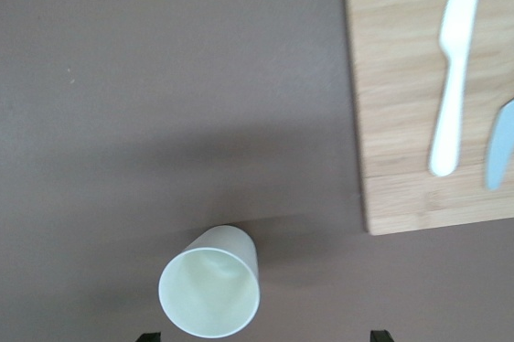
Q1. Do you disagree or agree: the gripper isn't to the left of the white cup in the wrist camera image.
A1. agree

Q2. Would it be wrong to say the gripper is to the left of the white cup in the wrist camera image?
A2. yes

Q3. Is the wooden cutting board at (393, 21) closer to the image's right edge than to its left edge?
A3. yes

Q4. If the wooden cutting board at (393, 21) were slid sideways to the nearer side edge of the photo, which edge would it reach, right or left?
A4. right

